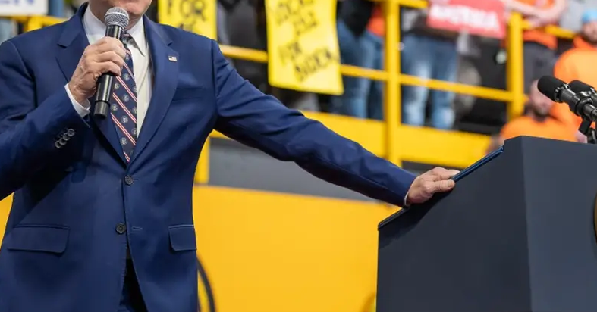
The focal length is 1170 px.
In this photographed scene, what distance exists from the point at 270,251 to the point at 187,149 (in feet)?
12.0

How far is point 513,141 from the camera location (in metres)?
2.16

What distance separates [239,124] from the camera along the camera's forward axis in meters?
2.38

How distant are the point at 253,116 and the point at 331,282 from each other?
145 inches

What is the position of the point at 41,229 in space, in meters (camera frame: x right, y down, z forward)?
(-0.46, 0.13, 2.09)

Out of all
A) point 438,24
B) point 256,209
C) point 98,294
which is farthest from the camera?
point 438,24

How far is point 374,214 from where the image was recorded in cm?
632

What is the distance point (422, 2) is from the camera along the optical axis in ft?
22.7

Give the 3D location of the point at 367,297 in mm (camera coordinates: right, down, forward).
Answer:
(363, 743, 6146)

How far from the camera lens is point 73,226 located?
2087mm

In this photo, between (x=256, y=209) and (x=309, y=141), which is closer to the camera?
(x=309, y=141)

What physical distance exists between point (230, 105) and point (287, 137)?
14 centimetres

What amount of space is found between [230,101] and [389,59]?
4.31m

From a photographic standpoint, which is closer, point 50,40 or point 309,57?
point 50,40

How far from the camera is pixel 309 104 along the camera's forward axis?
641 centimetres

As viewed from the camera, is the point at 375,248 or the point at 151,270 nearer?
the point at 151,270

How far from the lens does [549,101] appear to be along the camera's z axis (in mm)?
6765

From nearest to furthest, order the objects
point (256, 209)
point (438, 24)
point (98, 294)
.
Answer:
1. point (98, 294)
2. point (256, 209)
3. point (438, 24)

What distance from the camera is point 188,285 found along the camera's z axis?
2191 millimetres

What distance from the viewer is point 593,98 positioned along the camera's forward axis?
97.6 inches

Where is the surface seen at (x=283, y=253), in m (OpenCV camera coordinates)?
(-0.08, 0.49, 5.86)

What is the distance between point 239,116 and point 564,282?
0.73 metres

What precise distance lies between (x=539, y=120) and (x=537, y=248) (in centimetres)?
491
